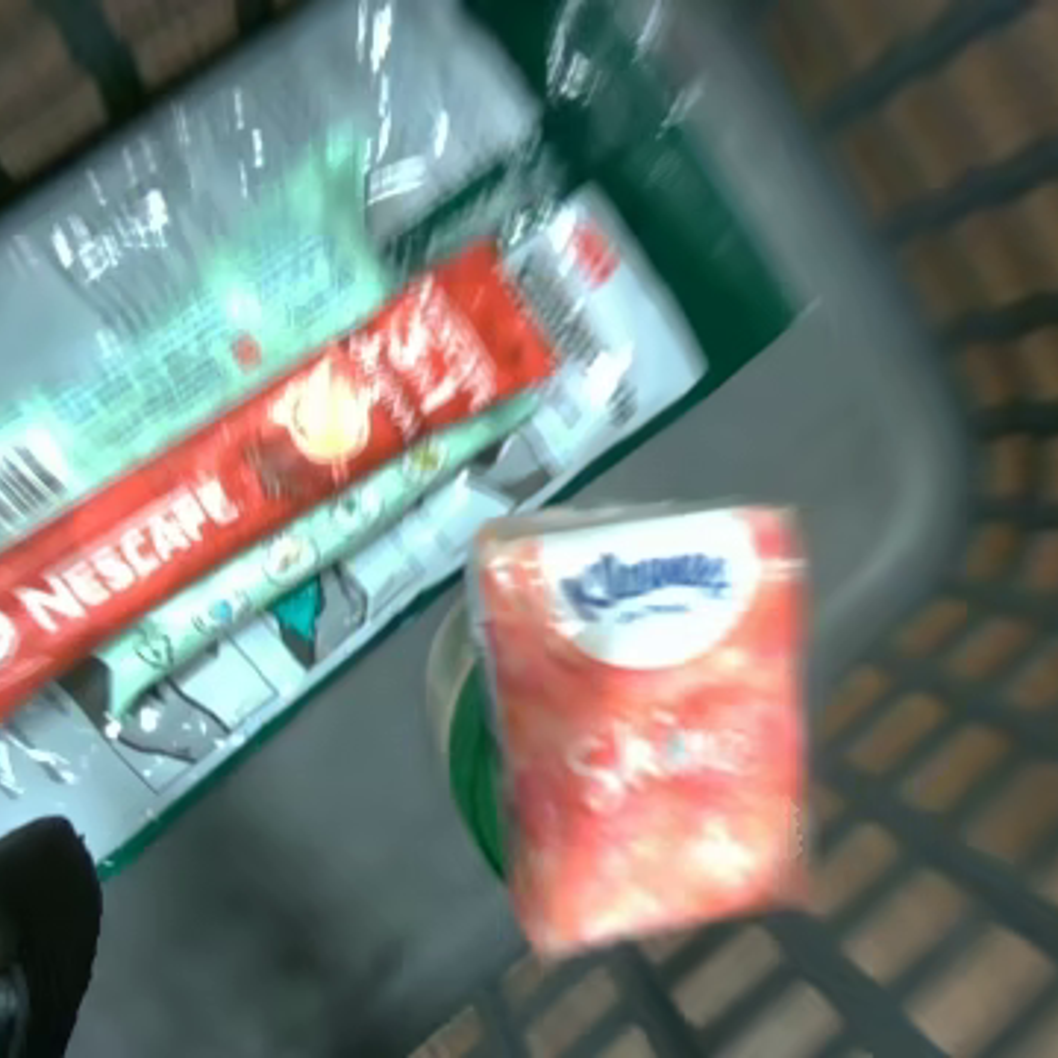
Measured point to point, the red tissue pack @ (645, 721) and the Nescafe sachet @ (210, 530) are 4.0 inches apart.
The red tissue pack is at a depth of 6.3 inches.
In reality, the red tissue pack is 2.2 inches wide.
